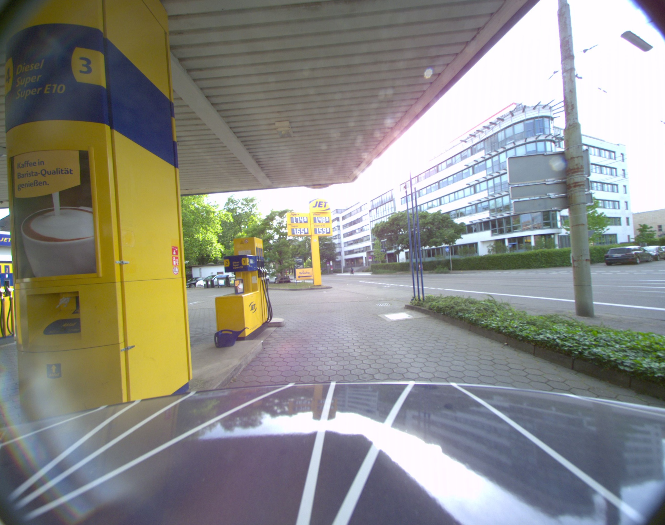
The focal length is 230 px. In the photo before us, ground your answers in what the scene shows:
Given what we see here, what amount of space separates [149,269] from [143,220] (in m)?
0.48

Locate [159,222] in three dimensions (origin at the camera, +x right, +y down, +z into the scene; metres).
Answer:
(-1.87, -0.46, 2.49)

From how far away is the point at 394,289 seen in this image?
56.6 feet

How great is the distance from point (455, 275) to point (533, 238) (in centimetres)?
1613

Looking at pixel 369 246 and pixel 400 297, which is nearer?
pixel 400 297

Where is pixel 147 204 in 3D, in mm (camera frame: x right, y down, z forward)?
(-1890, -616, 2369)

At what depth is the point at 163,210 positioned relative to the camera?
2.58m

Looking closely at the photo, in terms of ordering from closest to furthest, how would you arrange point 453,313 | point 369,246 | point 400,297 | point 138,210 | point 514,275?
point 138,210 → point 453,313 → point 400,297 → point 514,275 → point 369,246

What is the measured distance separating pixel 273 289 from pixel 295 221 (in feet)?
20.9

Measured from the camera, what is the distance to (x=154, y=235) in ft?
7.98

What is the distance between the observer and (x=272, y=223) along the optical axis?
27576mm

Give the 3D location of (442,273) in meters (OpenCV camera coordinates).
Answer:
(13.84, 1.04, 29.80)

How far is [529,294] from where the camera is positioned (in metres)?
10.8

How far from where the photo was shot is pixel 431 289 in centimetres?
1560

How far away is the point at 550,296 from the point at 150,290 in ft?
44.6

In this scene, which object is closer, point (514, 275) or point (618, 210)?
point (514, 275)

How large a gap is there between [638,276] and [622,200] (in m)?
49.9

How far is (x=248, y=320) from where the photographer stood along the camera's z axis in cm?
490

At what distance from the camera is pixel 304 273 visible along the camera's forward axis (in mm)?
23497

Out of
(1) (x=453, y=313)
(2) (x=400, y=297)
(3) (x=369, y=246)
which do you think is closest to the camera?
(1) (x=453, y=313)

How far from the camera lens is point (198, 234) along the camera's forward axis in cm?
3470

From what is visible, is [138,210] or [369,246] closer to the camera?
[138,210]

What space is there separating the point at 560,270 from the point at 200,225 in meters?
43.8
